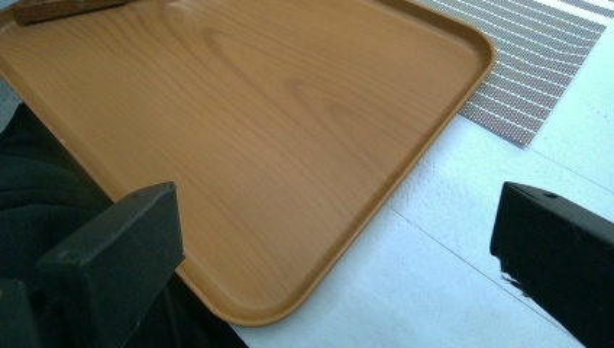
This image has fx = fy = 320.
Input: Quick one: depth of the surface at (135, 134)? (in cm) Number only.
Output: 22.4
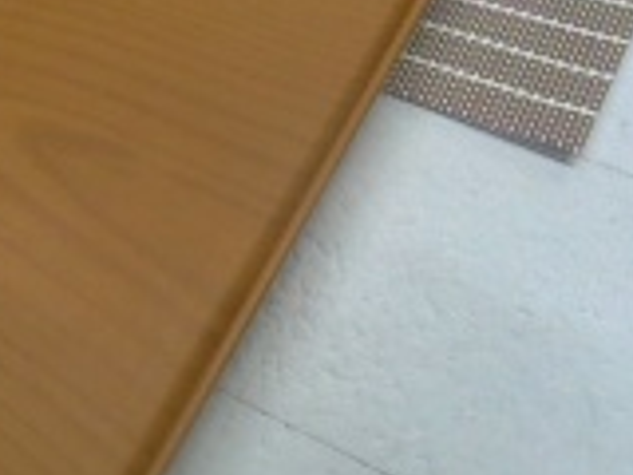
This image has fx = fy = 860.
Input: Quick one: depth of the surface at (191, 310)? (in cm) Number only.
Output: 18.7
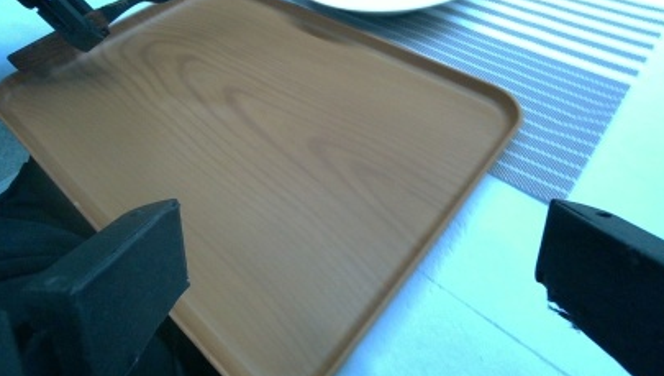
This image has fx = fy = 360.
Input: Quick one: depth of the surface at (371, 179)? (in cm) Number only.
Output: 24.0
